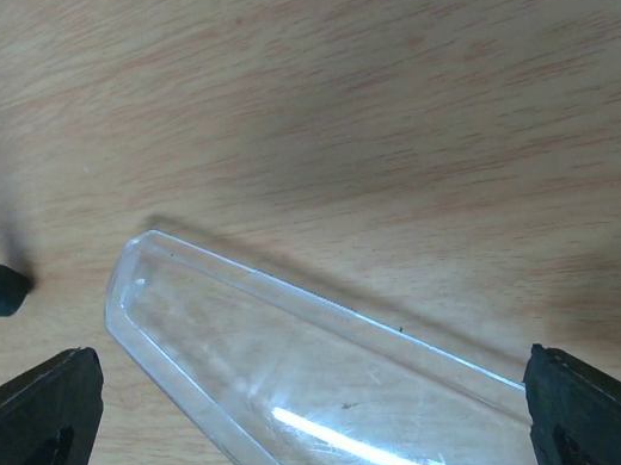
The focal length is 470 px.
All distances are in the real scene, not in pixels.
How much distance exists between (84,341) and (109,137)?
79mm

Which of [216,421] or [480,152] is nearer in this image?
[480,152]

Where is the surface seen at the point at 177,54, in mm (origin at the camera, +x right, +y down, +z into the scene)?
(-38, -52, 132)

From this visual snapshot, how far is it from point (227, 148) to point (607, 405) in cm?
10.4

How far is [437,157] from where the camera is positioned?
11.0 cm

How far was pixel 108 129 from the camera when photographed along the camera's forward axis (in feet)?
0.490

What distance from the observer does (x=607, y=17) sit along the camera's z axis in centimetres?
9.0

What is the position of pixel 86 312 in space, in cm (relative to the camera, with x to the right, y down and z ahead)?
(-8.2, 3.0, 17.3)

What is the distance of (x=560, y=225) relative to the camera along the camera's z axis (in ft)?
0.336

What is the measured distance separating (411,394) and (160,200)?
93 millimetres

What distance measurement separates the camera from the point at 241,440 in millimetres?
155

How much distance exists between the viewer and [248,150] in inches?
5.12

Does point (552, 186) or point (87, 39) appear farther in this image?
point (87, 39)

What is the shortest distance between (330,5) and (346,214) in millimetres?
52

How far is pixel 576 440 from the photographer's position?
80mm

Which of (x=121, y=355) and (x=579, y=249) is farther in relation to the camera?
(x=121, y=355)

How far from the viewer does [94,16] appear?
0.464 ft

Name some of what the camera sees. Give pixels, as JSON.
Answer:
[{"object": "clear plastic cover", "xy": [325, 390]}]
